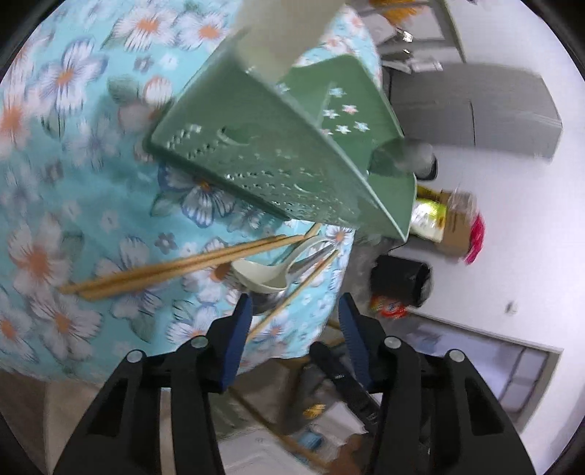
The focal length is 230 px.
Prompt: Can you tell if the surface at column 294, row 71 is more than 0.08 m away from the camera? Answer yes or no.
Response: yes

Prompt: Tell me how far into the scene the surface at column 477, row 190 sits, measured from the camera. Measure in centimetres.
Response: 152.2 cm

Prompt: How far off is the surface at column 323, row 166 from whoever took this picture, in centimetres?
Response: 10.0 cm

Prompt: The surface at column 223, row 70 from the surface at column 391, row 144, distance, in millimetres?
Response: 127 mm

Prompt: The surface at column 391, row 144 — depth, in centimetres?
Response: 13.7 cm

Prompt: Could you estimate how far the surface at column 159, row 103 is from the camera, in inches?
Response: 5.1 in

